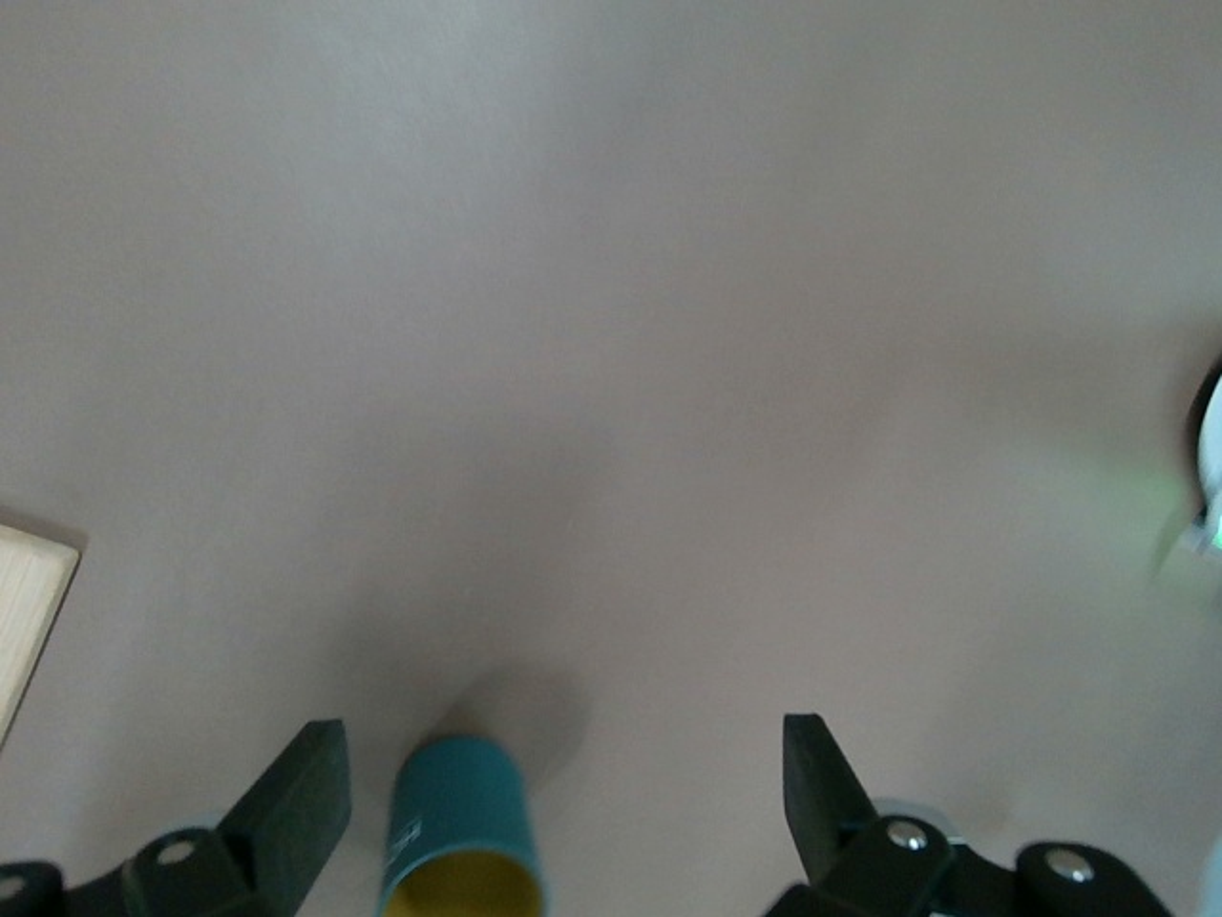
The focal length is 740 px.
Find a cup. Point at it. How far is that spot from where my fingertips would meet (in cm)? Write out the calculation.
Where the fingertips would meet: pixel (567, 730), depth ≈ 16.4 cm
Cup: pixel (461, 837), depth ≈ 32.3 cm
Ahead = object depth - fingertip depth = 32.3 - 16.4 = 15.9 cm
Right of the fingertips ≈ -5.7 cm
Down from the fingertips ≈ 10.6 cm
Total distance = √(ahead² + right² + down²) = √(15.9² + (-5.7)² + 10.6²) = 19.9 cm
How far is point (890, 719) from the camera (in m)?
0.495
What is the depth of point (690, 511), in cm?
42.9
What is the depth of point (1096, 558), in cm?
51.2
